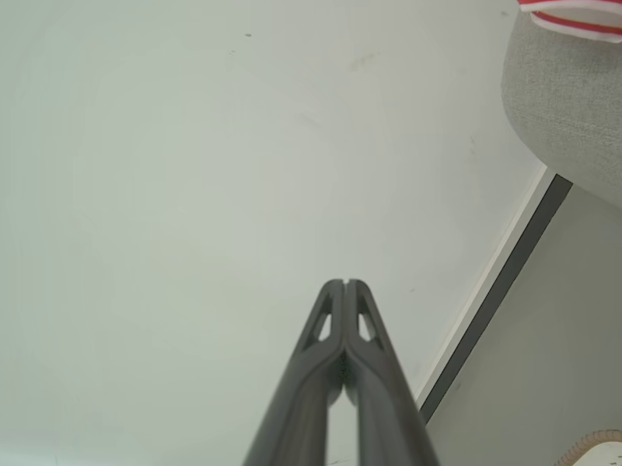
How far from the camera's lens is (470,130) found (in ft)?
2.011

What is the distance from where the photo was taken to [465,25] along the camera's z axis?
55.9 cm

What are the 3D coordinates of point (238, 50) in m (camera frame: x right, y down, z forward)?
(-0.103, -0.260, 0.577)

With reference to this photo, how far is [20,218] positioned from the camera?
67.3cm

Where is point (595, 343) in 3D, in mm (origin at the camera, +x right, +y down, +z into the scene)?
(432, 166, 519)

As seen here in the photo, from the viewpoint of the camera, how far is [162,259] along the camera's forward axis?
0.702 m

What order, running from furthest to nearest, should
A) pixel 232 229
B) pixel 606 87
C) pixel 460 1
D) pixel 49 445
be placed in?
pixel 49 445 → pixel 232 229 → pixel 460 1 → pixel 606 87

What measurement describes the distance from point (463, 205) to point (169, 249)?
1.726 feet

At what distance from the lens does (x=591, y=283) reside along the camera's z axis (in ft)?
1.844

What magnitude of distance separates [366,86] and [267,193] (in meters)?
0.230

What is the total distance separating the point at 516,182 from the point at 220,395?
2.424 ft

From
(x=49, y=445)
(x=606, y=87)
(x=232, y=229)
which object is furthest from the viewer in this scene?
(x=49, y=445)

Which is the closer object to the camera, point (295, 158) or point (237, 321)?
point (295, 158)

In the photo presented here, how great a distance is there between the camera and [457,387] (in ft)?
2.738

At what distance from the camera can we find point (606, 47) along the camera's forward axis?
222 millimetres

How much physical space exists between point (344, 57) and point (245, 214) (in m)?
0.294

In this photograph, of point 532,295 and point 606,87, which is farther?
point 532,295

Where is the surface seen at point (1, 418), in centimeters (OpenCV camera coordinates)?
(-68.7, 41.0, 84.6)

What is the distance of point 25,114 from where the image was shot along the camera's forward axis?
611 mm

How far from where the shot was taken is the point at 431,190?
0.651m

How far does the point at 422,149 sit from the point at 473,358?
19.45 inches

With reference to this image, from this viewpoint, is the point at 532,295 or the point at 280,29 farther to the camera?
the point at 532,295

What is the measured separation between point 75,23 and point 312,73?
1.083 feet
